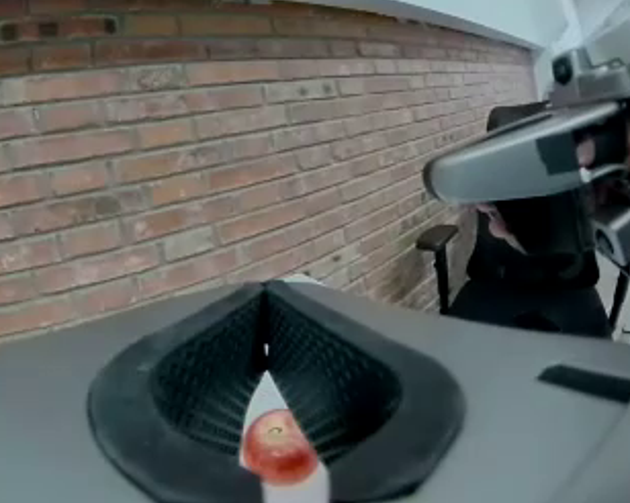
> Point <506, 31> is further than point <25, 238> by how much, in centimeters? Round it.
Approx. 85 cm
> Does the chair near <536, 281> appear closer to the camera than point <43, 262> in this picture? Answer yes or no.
No
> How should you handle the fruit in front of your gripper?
Close around it gently and evenly so that it doesn't get bruised or slip out.
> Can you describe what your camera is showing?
I see a red apple between black gripper fingers over a grey surface, with a brick wall, a black office chair and part of a grey mechanical device in the background.
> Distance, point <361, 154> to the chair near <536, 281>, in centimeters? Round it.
Approx. 81 cm
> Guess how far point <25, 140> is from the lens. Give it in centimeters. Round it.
Approx. 36 cm
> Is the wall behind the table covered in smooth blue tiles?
No, the wall is made of reddish-brown bricks.
